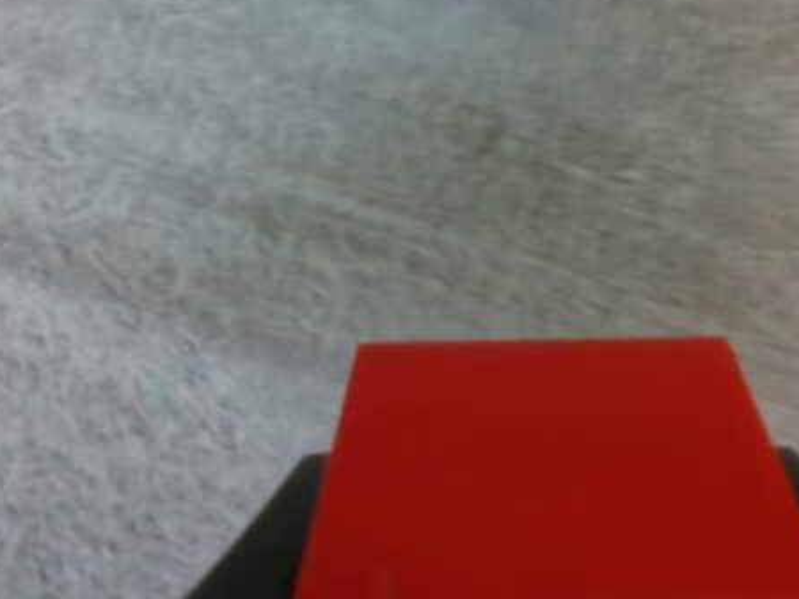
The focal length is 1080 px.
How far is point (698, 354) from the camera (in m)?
0.105
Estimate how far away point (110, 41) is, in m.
0.184
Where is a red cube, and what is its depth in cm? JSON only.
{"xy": [553, 459], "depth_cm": 9.1}
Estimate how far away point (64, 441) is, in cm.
20.6
